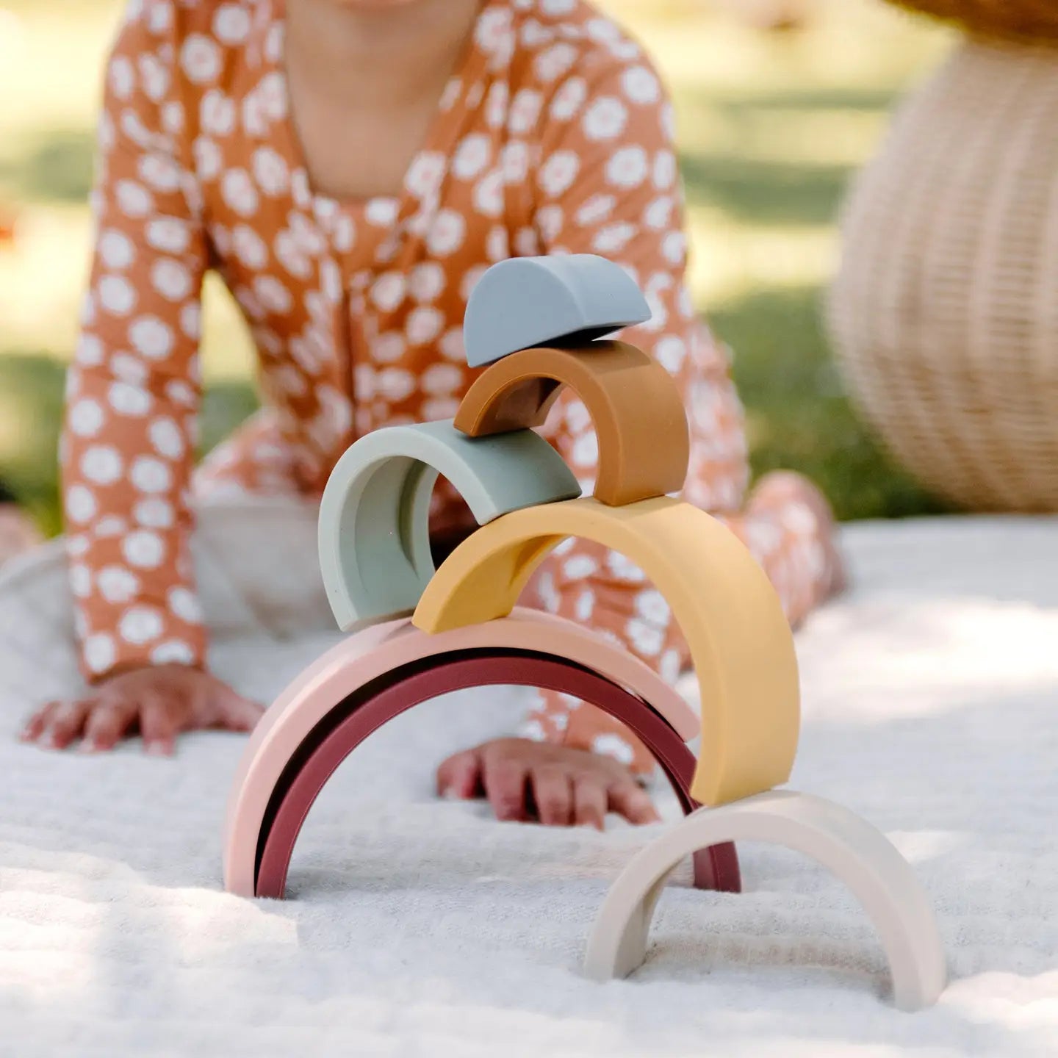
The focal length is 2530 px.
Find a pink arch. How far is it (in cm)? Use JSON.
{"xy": [386, 659], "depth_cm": 73.8}
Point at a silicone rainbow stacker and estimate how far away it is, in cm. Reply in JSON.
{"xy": [558, 652], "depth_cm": 74.9}
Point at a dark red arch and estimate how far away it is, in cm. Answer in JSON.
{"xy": [453, 679], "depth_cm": 74.8}
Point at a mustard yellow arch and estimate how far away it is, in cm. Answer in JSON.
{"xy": [695, 601], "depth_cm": 67.5}
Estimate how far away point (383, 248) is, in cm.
95.9
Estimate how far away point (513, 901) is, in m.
0.751
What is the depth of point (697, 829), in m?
0.681
